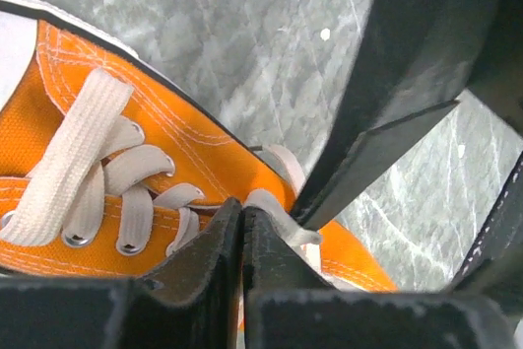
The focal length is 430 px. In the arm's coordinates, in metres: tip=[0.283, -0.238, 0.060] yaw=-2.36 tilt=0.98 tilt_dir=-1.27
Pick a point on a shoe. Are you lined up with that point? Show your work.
Shoe: pixel (41, 165)
Going straight down, the gripper lands at: (180, 189)
Gap right in the image ≈ -0.064 m
Gap up in the image ≈ 0.017 m
Image right, in the arm's axes = (cos(yaw), sin(yaw)) = (cos(-2.36), sin(-2.36)) = (-0.710, -0.704)
Image up, in the arm's axes = (-sin(yaw), cos(yaw)) = (0.704, -0.710)
Move = gap right × image right + gap up × image up = -0.064 × (-0.710, -0.704) + 0.017 × (0.704, -0.710) = (0.057, 0.033) m
New position = tip + move = (0.283, -0.238) + (0.057, 0.033) = (0.340, -0.205) m
Distance to move = √(0.057² + 0.033²) = 0.066 m
Lined up (within 0.02 m)? 0.066 ≥ 0.02, so no
